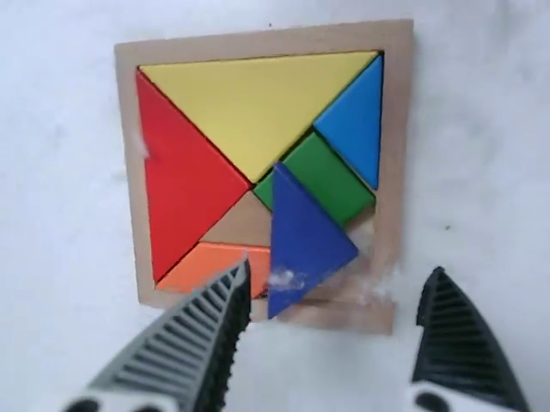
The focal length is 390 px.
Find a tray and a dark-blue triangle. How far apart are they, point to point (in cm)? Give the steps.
Tray: pixel (258, 39), depth ≈ 15.1 cm
Dark-blue triangle: pixel (306, 236), depth ≈ 15.5 cm
Gap across the image ≈ 7.9 cm
Depth gap = 15.5 - 15.1 = 0.4 cm
Straight-line distance = √(gap across the image² + depth gap²) = √(7.9² + 0.4²) = 7.9 cm
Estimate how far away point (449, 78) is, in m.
0.142
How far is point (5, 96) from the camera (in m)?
0.196
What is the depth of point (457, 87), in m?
0.142
